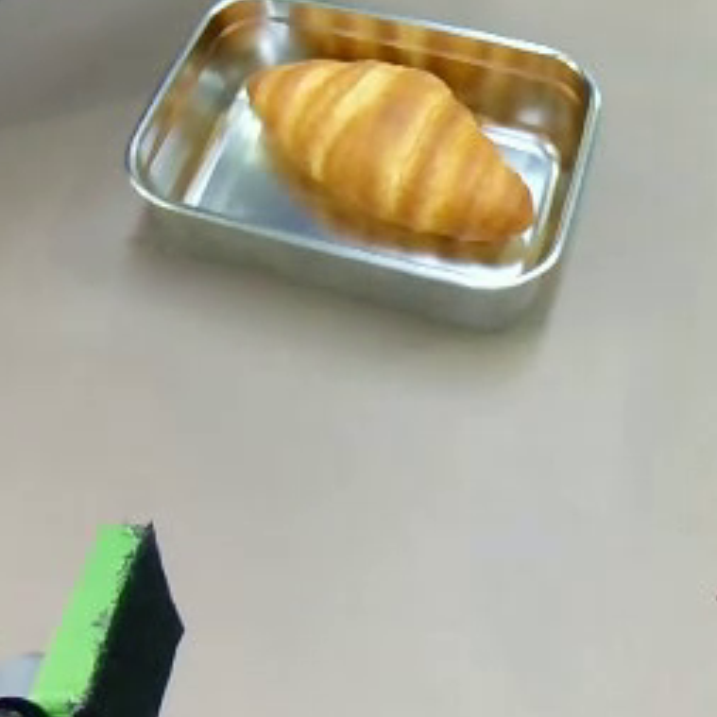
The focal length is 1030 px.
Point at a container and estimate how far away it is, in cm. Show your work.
Location: (202, 126)
Edge pixels: (324, 285), (395, 19)
Span in the image = √((395 − 324)² + (285 − 19)²) = 275 px
True span ≈ 12.7 cm
Depth = focal length × true span ÷ span in the image = 1030 × 12.7 ÷ 275 = 47.6 cm
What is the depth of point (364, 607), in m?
0.37
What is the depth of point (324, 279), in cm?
44.2
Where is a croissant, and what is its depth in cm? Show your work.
Location: (378, 134)
Edge pixels: (251, 101), (523, 182)
Span in the image = √((523 − 251)² + (182 − 101)²) = 284 px
True span ≈ 13.0 cm
Depth = focal length × true span ÷ span in the image = 1030 × 13.0 ÷ 284 = 47.1 cm
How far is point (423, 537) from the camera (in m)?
0.39
